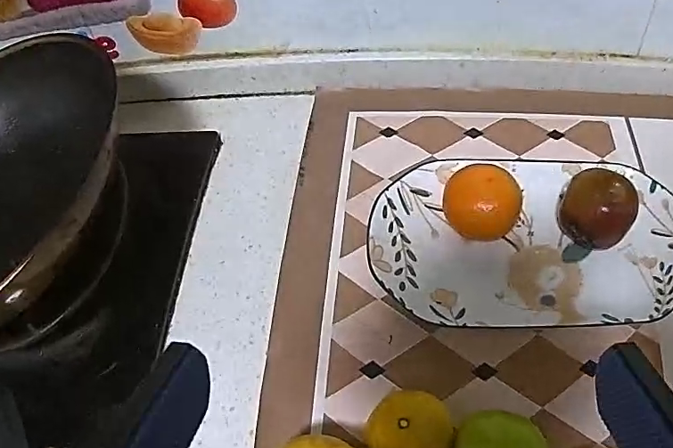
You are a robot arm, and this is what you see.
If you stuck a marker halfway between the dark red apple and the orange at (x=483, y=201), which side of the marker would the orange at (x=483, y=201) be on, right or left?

left

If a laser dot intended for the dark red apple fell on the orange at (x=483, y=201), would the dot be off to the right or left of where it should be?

left

